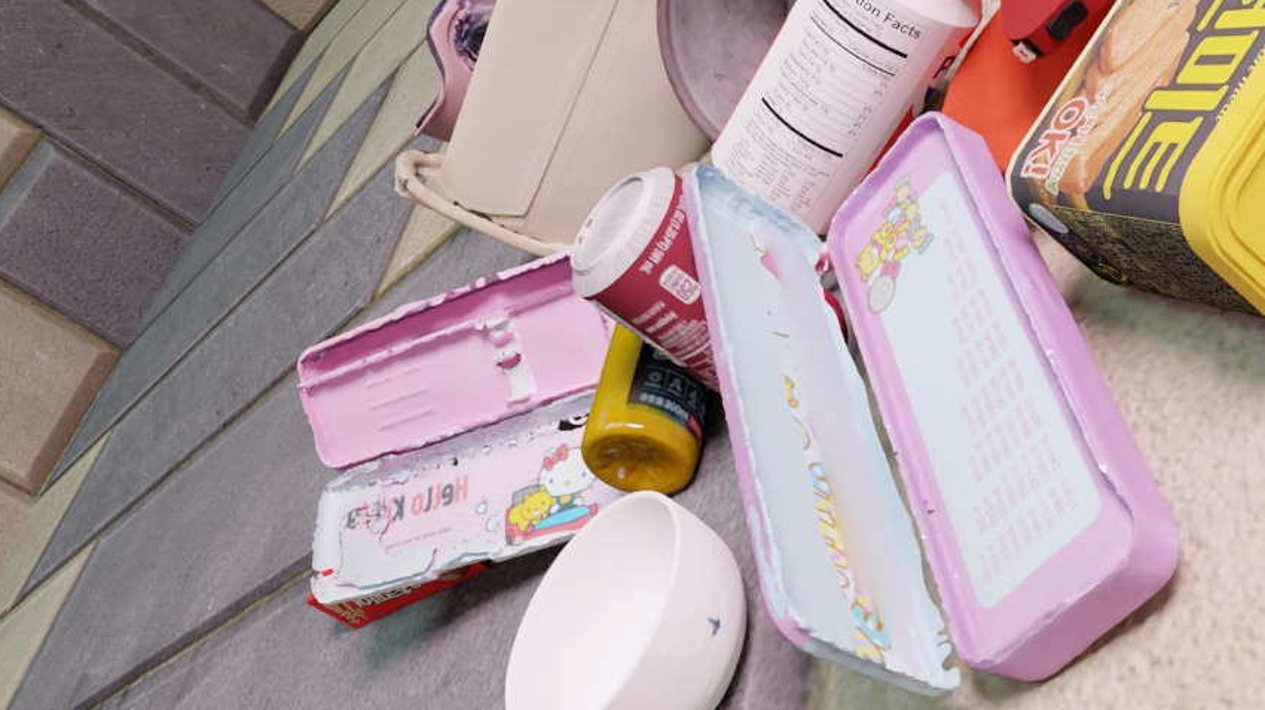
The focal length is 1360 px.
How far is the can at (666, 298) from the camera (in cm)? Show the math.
Opposite edges: (569, 261), (819, 242)
Actual size: about 10.4 cm
Size in pixels = sqrt((819 - 569)^2 + (261 - 242)^2) = 251 px
Depth = focal length * actual size / size in pixels = 1360 * 10.4 / 251 = 56.4 cm
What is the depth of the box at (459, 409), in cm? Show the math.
Opposite edges: (304, 409), (614, 324)
Actual size: about 16.9 cm
Size in pixels = sqrt((614 - 304)^2 + (409 - 324)^2) = 321 px
Depth = focal length * actual size / size in pixels = 1360 * 16.9 / 321 = 71.6 cm
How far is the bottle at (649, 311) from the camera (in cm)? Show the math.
Opposite edges: (634, 174), (653, 492)
Actual size: about 15.6 cm
Size in pixels = sqrt((653 - 634)^2 + (492 - 174)^2) = 319 px
Depth = focal length * actual size / size in pixels = 1360 * 15.6 / 319 = 66.5 cm
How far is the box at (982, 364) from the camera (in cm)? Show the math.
Opposite edges: (867, 176), (1092, 644)
Actual size: about 16.8 cm
Size in pixels = sqrt((1092 - 867)^2 + (644 - 176)^2) = 519 px
Depth = focal length * actual size / size in pixels = 1360 * 16.8 / 519 = 44.0 cm
